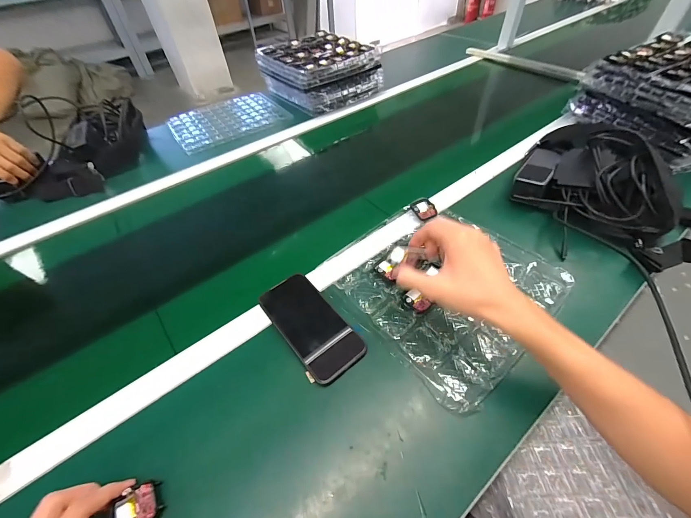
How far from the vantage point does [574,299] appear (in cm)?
49.3

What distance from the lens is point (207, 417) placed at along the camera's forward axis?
1.203 ft

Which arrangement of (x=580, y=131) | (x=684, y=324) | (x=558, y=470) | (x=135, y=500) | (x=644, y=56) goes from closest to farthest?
(x=135, y=500) → (x=580, y=131) → (x=644, y=56) → (x=558, y=470) → (x=684, y=324)

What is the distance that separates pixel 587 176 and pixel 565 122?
360mm

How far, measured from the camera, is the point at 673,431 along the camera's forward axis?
27.1cm

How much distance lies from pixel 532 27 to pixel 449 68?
3.985ft

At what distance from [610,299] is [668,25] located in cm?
87.4

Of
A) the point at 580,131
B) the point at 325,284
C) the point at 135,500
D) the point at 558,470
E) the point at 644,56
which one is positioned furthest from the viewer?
the point at 558,470

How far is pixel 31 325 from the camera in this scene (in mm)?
1020

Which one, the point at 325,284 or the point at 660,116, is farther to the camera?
the point at 660,116

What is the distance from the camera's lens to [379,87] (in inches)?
37.36

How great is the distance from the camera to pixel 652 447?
281mm

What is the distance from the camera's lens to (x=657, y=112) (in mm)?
617

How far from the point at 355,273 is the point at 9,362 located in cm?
126.7

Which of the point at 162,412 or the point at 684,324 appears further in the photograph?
the point at 684,324

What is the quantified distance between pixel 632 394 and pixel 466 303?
16.6 cm

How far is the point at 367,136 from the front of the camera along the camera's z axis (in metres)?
1.000

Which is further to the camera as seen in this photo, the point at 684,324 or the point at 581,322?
the point at 684,324

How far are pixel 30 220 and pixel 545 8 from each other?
8.136 ft

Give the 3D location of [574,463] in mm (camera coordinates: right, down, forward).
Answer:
(620, 556, 833)

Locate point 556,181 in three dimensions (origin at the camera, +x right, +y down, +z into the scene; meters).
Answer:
(0.370, -0.136, 0.538)

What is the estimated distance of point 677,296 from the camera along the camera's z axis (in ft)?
4.148

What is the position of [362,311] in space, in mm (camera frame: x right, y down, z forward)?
(24, 74, 439)
